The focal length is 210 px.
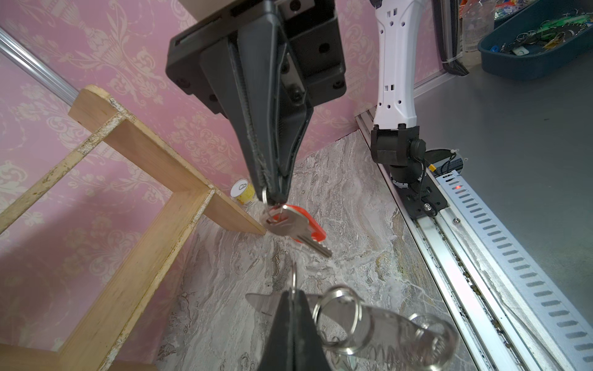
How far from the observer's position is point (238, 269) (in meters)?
0.593

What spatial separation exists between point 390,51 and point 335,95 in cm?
27.9

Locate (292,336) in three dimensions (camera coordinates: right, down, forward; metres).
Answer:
(0.000, 0.047, 0.067)

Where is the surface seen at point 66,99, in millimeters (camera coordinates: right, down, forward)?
(-675, -230, 616)

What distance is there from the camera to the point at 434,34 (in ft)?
1.877

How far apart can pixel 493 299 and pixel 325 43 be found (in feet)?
1.300

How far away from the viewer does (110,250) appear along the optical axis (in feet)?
1.934

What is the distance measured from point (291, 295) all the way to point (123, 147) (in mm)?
559

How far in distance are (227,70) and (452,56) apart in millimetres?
734

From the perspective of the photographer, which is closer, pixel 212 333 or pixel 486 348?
pixel 486 348

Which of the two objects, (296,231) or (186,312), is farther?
(186,312)

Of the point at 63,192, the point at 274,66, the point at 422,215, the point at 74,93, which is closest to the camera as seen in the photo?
the point at 274,66

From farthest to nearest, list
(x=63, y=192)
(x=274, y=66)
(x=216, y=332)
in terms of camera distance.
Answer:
(x=63, y=192)
(x=216, y=332)
(x=274, y=66)

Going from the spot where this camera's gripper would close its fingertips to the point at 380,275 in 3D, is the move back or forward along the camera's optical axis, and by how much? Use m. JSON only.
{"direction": "forward", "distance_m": 0.297}

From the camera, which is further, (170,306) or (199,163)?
(199,163)

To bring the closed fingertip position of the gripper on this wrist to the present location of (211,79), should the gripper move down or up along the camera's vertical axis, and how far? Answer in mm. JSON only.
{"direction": "up", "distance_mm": 101}

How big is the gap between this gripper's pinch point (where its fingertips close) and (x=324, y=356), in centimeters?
3.5

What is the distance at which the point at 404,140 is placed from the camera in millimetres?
361

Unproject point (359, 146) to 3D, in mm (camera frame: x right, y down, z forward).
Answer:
(197, -100, 629)

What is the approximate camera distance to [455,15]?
0.522m

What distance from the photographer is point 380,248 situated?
0.420 meters

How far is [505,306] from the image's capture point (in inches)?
11.25

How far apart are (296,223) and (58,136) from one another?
0.819m

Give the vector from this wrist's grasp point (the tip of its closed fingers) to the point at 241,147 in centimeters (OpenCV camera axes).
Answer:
(-2.5, -6.7, 0.8)

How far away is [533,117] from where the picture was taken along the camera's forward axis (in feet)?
1.348

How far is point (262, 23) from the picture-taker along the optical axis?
0.098 m

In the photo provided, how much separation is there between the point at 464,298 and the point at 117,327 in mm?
571
